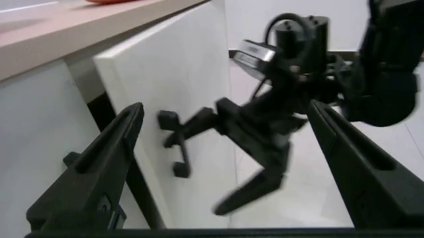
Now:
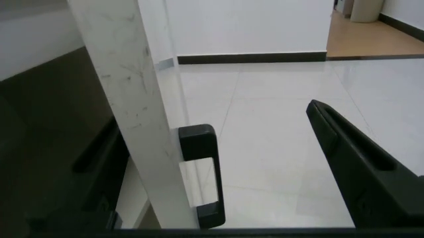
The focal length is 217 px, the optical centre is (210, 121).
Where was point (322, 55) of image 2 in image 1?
hidden
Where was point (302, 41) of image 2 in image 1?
[349, 44]
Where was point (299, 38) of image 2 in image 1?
[347, 40]
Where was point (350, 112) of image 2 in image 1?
hidden
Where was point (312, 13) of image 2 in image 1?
[364, 15]
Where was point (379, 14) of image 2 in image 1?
out of view
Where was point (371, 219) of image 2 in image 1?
on the gripper
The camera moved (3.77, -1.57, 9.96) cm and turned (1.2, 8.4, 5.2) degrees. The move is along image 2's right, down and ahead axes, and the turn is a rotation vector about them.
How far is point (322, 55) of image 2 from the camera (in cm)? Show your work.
In image 1: hidden, so can't triangulate
Estimated depth ≈ 156.1 cm
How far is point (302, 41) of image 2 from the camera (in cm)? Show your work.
In image 1: (349, 44)
Lens distortion: small
With the camera's turn undone = (349, 44) rotated by (-1.2, -8.4, -5.2) degrees = (300, 45)
Disparity in y = 45 - 41 = 4 px, too small to triangulate
Estimated depth ≈ 152.5 cm
